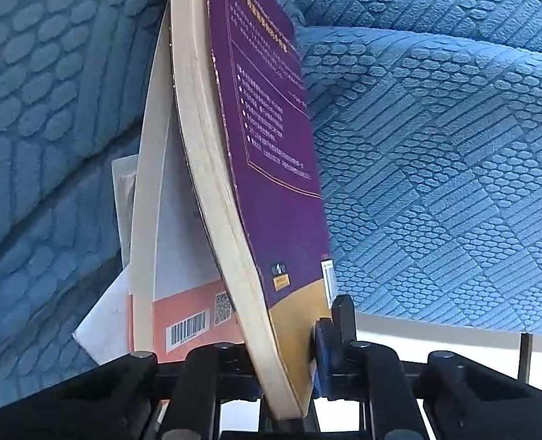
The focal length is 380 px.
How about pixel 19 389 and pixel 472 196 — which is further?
pixel 472 196

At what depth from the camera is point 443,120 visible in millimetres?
297

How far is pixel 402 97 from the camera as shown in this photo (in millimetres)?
291

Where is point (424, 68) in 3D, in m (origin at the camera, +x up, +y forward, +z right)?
(0.121, 0.267, 0.118)

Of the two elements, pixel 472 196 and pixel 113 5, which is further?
pixel 472 196

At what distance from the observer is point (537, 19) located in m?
0.219

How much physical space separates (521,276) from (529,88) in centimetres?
23.7

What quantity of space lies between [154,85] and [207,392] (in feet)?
0.419

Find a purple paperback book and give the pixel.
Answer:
[266,130]

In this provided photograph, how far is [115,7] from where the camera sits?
0.403ft

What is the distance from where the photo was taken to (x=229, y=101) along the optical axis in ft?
0.437

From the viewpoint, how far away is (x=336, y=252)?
445 mm

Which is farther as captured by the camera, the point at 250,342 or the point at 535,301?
the point at 535,301

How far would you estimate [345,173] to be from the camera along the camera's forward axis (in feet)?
1.214

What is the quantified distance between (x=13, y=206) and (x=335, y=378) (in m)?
0.113

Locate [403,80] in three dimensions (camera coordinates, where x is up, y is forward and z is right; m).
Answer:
(0.114, 0.279, 0.104)

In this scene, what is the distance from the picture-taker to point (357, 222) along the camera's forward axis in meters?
0.407

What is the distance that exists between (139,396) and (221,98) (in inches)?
3.83
